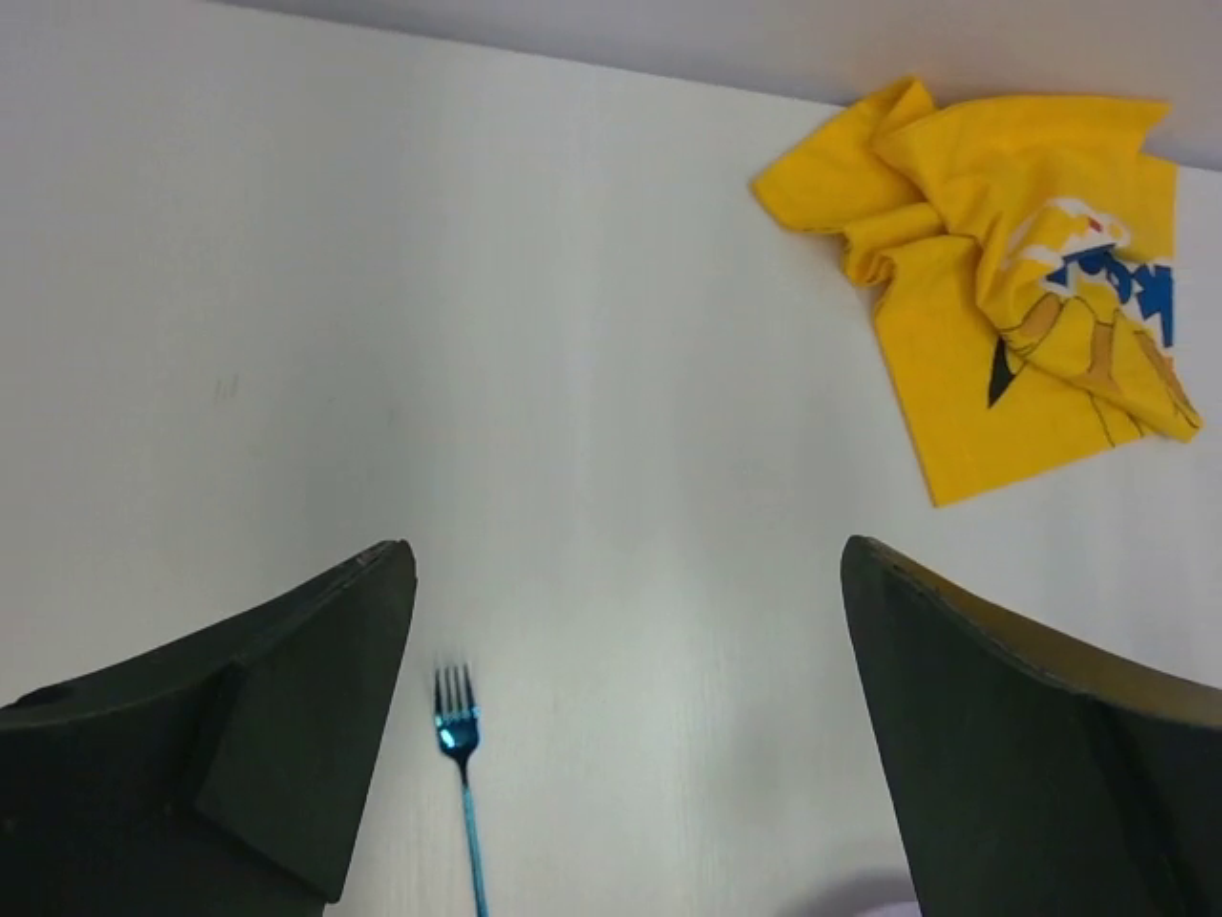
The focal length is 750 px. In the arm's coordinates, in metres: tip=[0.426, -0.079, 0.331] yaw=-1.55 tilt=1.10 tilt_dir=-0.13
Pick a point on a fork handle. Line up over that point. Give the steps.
Fork handle: at (468, 801)
Spot straight below the gripper: (481, 596)
Offset right in the picture ~ -0.002 m
Offset up in the picture ~ -0.115 m
Picture right, in the arm's axes = (cos(yaw), sin(yaw)) = (cos(-1.55), sin(-1.55)) = (0.021, -1.000)
Picture up, in the arm's axes = (-sin(yaw), cos(yaw)) = (1.000, 0.021)
Move = offset right * picture right + offset up * picture up = -0.002 * (0.021, -1.000) + (-0.115) * (1.000, 0.021) = (-0.115, 0.000) m
New position = tip + move = (0.426, -0.079) + (-0.115, 0.000) = (0.311, -0.079) m
Length of the move = sqrt((-0.115)**2 + 0.000**2) = 0.115 m
Already lined up (within 0.02 m)? 0.115 >= 0.02, so no
